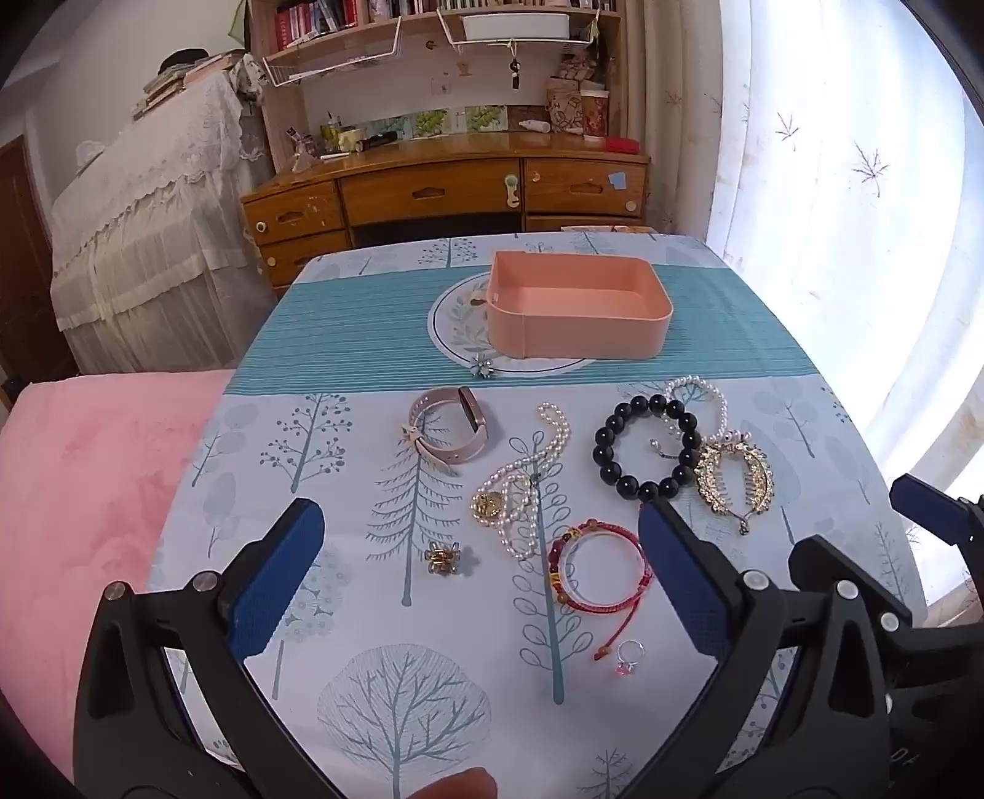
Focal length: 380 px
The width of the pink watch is 6 cm.
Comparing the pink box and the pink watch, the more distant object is the pink box.
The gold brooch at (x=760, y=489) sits 22 cm from the camera.
